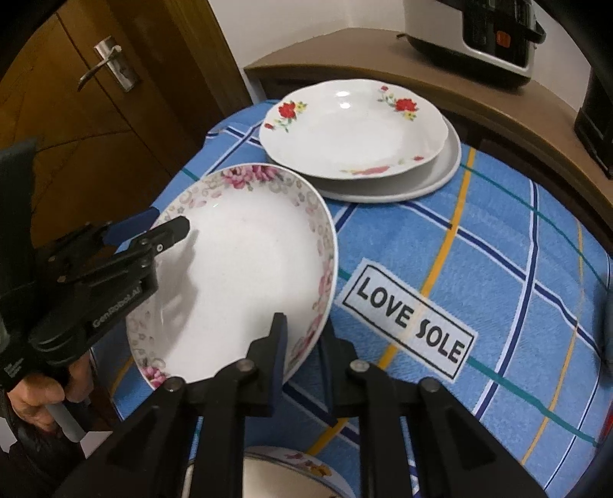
Pixel <376, 382> vs pixel <377, 231>, which is nearer the lens?
pixel <376, 382>

For this image, determine the depth of pixel <213, 312>. Round it.
around 0.16 meters

If I'm looking through this camera, how far away is pixel <153, 280>? Round it.
around 0.11 meters

